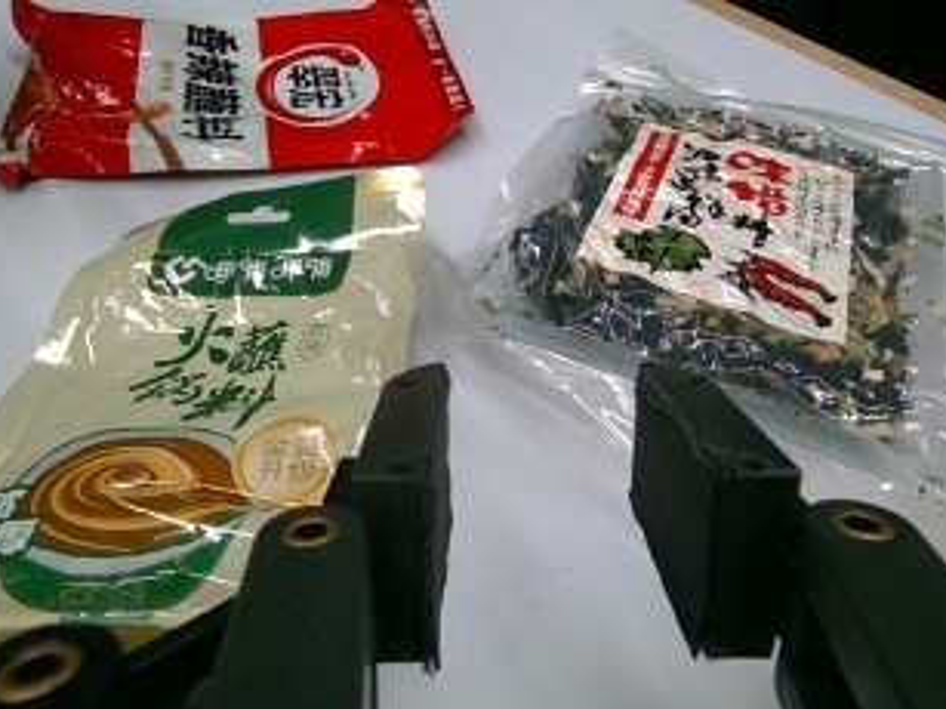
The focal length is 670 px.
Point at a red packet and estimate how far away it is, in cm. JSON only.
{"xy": [235, 84], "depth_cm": 34.4}
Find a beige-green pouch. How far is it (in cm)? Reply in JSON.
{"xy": [171, 402], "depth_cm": 20.4}
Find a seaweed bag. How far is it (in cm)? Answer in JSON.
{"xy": [741, 257], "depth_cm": 25.7}
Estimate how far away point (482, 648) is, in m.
0.171
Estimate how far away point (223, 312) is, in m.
0.232
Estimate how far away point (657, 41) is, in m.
0.421
